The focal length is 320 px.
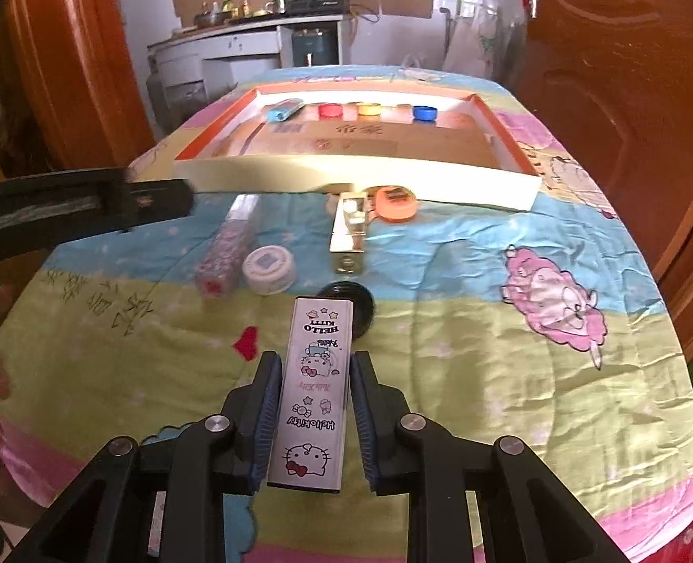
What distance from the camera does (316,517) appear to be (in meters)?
0.10

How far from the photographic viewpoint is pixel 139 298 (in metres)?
0.18

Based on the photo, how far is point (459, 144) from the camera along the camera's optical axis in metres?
0.29

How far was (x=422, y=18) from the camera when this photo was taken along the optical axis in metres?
1.51

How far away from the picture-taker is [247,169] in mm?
233

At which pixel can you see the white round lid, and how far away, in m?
(269, 268), 0.178 m

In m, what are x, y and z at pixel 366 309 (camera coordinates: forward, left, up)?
(0.161, -0.010, -0.014)

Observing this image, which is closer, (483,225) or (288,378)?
(288,378)

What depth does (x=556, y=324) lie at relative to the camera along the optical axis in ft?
0.53

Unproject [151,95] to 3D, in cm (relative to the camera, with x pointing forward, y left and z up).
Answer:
(181.6, 143.3, 140.3)

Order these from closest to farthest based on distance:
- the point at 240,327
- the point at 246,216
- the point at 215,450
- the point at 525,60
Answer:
the point at 215,450 < the point at 240,327 < the point at 246,216 < the point at 525,60

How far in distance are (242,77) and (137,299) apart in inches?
84.40

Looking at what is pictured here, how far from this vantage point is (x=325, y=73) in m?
0.56

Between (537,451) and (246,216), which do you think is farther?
(246,216)

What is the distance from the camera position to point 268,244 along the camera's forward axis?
0.677 feet

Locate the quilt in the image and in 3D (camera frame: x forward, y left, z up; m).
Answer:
[508,375], at (0.142, -0.081, -0.046)

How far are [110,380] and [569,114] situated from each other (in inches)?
39.09

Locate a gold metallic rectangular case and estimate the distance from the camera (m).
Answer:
(349,238), 0.186 m

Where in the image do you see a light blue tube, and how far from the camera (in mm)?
[286, 109], 341 mm

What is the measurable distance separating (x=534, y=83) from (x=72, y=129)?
1.15 meters

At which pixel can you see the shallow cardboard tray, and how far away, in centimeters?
(361, 177), 23.1 centimeters

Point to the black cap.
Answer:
[359, 304]

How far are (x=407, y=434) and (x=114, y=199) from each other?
0.10 m
